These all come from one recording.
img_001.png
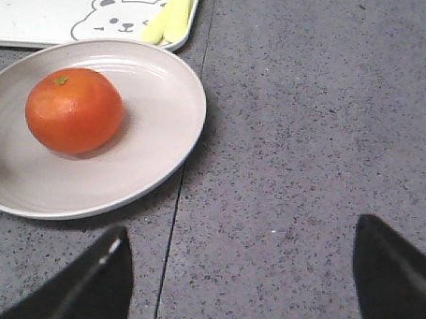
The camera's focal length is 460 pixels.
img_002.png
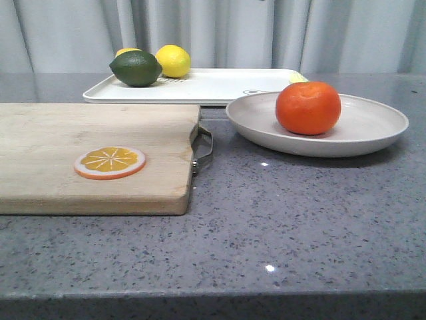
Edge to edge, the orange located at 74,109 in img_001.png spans 7.2 centimetres.
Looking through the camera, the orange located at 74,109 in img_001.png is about 35.1 centimetres away.
